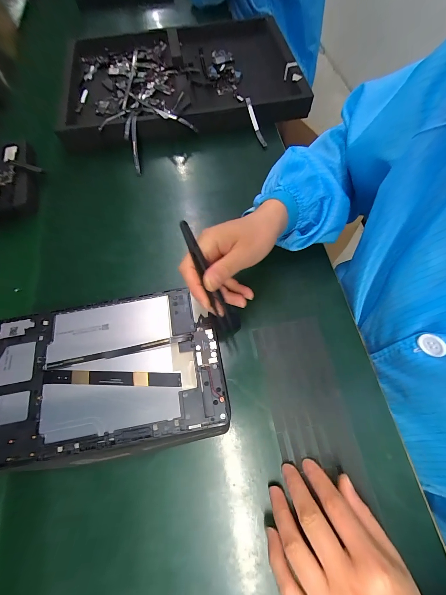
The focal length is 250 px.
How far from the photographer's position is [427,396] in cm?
21.7

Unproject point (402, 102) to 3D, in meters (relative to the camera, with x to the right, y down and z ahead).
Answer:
(0.163, -0.177, 0.228)

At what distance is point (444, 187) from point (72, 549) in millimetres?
447

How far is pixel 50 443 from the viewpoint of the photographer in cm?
24.0

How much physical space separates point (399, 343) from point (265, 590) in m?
0.245

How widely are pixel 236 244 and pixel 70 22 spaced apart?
4.051 feet

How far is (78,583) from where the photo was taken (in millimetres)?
221

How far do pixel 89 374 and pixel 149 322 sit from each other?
81mm

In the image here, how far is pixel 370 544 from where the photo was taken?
17.9 centimetres

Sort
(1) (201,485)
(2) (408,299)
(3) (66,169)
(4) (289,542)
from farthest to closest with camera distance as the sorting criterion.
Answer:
(3) (66,169) → (1) (201,485) → (2) (408,299) → (4) (289,542)

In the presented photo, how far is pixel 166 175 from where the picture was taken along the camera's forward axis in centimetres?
41.2

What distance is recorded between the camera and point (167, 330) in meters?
0.279

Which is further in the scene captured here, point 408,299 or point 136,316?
point 136,316

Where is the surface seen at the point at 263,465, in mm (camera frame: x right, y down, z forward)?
(40, 167, 250)

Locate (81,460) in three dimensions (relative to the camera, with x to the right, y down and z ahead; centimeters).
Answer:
(-13.8, 15.9, 24.5)

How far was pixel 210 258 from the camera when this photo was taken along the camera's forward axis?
0.241 metres

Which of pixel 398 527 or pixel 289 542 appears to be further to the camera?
pixel 398 527

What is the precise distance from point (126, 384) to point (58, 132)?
1.393ft

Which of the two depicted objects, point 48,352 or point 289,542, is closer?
point 289,542

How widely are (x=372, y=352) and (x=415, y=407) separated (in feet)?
0.214

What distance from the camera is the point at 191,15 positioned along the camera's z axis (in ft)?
2.226

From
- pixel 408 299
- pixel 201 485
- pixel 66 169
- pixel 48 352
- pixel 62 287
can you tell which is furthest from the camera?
pixel 66 169

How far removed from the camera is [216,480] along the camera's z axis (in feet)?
0.813
